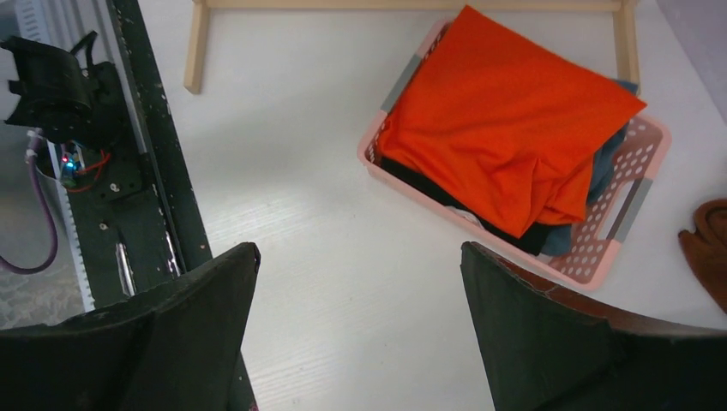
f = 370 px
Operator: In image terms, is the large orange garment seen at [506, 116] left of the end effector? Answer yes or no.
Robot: no
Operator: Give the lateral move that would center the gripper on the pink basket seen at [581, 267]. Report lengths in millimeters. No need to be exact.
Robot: 246 mm to the right
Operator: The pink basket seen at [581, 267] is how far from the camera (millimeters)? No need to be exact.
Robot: 409 mm
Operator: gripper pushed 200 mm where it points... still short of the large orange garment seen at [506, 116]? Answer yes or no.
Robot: yes
